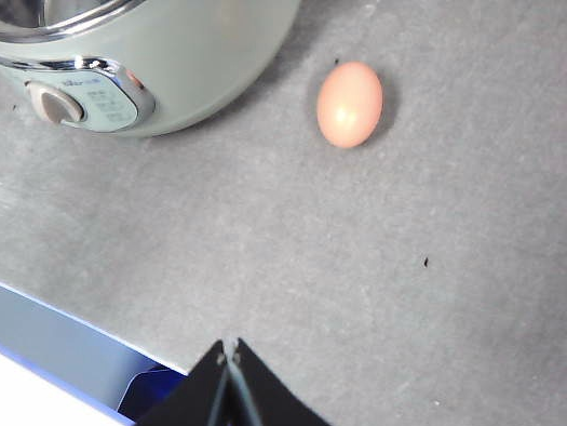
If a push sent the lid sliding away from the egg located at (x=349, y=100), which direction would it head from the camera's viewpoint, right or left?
Left
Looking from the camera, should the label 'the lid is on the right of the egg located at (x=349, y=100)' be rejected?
Yes
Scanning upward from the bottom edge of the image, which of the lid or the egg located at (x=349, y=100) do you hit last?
The lid
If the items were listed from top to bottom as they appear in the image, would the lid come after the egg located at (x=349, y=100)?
No
